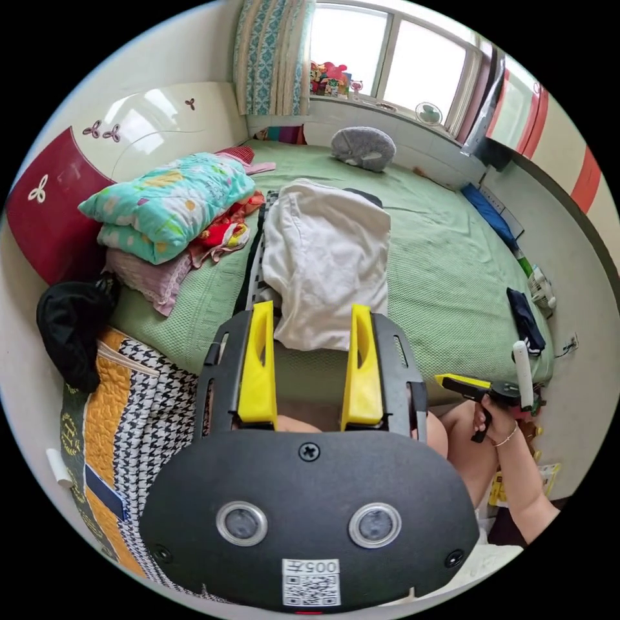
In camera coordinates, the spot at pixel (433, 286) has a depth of 54 cm.
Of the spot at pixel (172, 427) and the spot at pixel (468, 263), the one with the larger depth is the spot at pixel (468, 263).
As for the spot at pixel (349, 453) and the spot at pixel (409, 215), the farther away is the spot at pixel (409, 215).
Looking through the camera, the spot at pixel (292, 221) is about 29 cm away.
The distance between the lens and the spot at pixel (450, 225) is 79 cm.
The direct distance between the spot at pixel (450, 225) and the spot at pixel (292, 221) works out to 103 cm.
